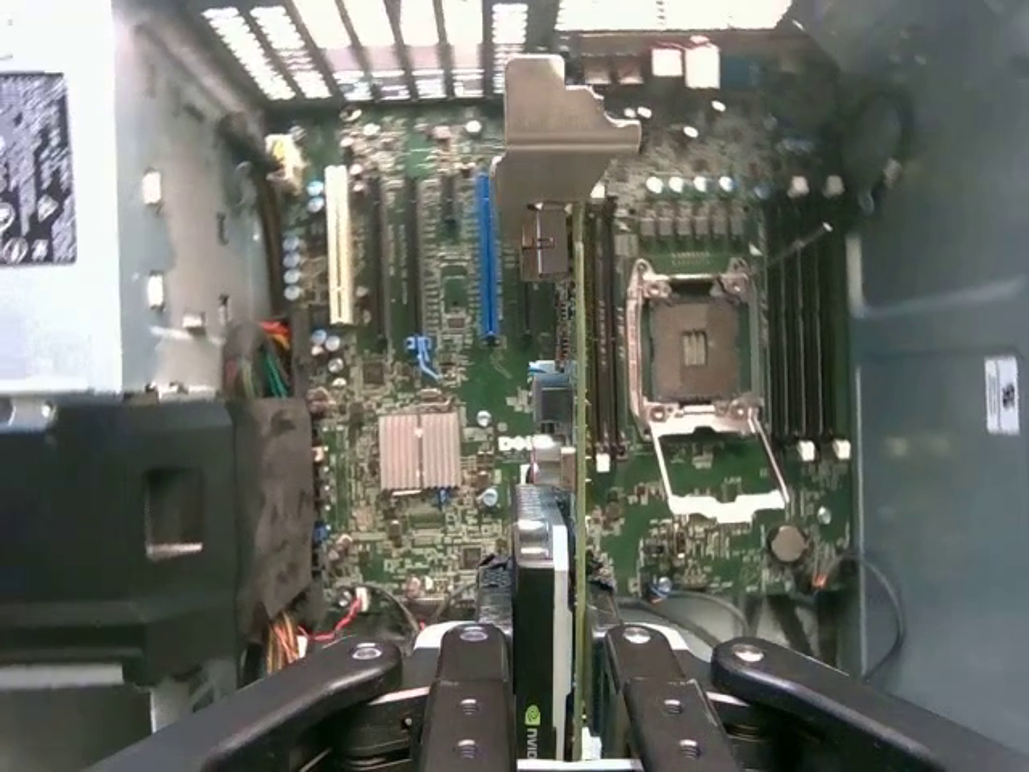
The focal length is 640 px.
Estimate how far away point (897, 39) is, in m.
0.288
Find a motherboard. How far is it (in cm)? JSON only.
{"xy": [716, 309], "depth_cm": 36.1}
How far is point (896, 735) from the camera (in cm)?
7.8
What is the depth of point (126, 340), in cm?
21.5
